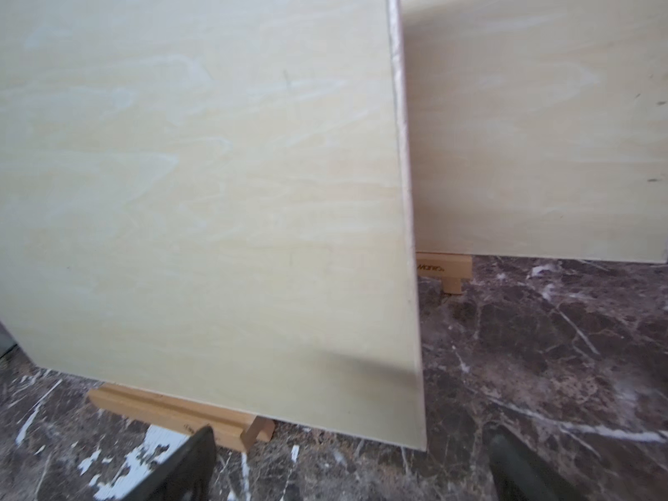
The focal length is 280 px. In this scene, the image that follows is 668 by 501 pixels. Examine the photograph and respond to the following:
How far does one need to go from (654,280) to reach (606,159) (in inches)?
5.62

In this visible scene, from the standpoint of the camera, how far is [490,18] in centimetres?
19.4

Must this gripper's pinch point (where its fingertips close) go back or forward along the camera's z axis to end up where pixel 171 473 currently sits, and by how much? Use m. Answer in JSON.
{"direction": "back", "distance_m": 0.023}

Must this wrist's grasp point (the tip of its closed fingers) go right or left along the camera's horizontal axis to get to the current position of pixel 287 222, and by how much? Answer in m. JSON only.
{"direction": "left", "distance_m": 0.033}

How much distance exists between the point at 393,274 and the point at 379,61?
0.269 feet

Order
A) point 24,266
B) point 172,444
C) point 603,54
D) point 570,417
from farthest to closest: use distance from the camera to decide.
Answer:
point 172,444, point 24,266, point 570,417, point 603,54

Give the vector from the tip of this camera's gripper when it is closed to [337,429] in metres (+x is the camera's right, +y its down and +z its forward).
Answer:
(-0.008, 0.071, 0.112)

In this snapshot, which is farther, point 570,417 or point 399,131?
point 570,417

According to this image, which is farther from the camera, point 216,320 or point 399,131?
point 216,320

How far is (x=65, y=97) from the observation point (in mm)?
157

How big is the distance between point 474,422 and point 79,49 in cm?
33.5

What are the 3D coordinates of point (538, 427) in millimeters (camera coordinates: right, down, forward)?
(160, 129, 209)

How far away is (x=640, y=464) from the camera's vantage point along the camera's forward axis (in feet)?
0.590

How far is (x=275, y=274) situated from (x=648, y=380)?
295 millimetres

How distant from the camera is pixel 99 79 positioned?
0.474ft

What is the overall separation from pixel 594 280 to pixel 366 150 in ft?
0.976

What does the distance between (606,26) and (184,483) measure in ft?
1.001

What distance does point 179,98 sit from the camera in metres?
0.133

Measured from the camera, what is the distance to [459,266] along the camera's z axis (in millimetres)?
259

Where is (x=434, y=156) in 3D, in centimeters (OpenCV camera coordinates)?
(9.0, -7.8, 24.6)

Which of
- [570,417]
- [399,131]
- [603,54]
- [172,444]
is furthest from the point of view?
[172,444]

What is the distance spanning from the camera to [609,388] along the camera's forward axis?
21.0 centimetres

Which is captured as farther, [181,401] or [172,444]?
[172,444]

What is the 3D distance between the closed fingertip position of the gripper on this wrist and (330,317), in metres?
0.069

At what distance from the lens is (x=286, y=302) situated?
0.167 meters

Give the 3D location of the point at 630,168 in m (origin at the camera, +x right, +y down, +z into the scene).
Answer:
(0.220, -0.056, 0.195)

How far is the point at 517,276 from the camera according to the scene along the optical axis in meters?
0.292
